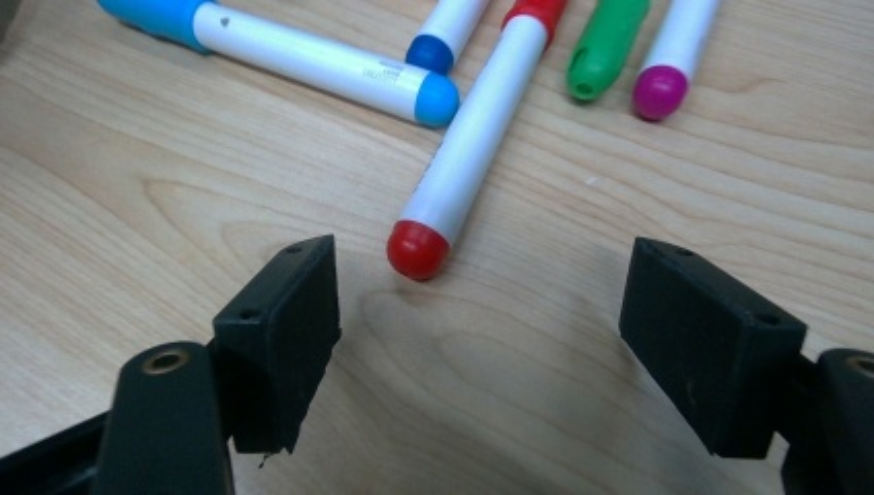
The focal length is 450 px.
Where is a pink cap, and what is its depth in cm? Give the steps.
Location: (662, 83)
Edges: (660, 67), (660, 118)
Apparent size = 118 - 67 = 51 px
True size ≈ 1.5 cm
Distance from the camera = focal length × true size / apparent size = 450 × 1.5 / 51 = 13.2 cm
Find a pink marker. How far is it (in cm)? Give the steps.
Location: (681, 40)
Edges: (655, 48), (695, 65)
Apparent size = √((695 - 655)² + (65 - 48)²) = 43 px
True size ≈ 1.3 cm
Distance from the camera = focal length × true size / apparent size = 450 × 1.3 / 43 = 13.6 cm
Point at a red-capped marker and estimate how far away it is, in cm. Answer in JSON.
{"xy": [425, 232], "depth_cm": 10.7}
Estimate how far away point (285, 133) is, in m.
0.138
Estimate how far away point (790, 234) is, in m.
0.120
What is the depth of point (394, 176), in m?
0.130
